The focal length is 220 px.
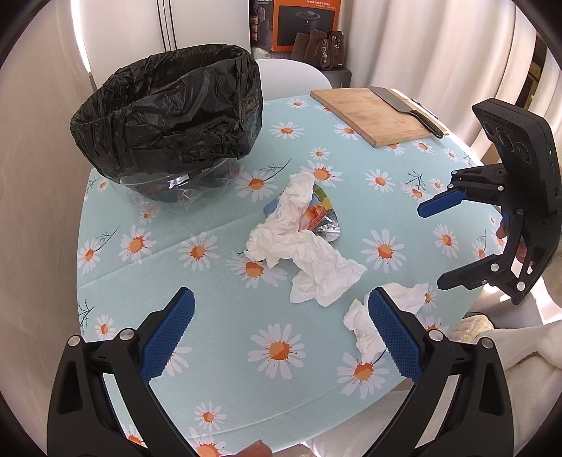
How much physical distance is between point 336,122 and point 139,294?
0.484 m

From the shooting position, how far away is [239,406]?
0.167 m

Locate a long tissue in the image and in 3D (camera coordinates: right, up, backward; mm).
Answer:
(299, 246), at (18, -18, -214)

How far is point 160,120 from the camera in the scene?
5.58 inches

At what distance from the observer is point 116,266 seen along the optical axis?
9.54 inches

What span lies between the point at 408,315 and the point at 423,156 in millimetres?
449

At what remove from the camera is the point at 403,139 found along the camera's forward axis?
0.402m

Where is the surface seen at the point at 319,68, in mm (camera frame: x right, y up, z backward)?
(205, 850, -909)

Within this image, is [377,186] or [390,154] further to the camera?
[390,154]

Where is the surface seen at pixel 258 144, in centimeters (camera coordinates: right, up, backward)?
(-4.0, 15.4, -37.3)

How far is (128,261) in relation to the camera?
0.248m

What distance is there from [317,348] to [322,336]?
14 millimetres

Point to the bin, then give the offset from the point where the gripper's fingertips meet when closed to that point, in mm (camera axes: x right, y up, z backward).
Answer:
[169,116], offset (-91, 126, -12)

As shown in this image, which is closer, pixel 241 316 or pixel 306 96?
pixel 241 316

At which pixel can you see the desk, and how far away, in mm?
(116,281), 230 mm

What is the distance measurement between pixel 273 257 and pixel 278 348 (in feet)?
0.331

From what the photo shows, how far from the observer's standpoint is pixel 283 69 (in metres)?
0.522

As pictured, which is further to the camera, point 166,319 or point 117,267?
point 117,267

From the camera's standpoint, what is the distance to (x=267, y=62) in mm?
509

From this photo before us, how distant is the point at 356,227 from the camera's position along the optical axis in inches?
11.24
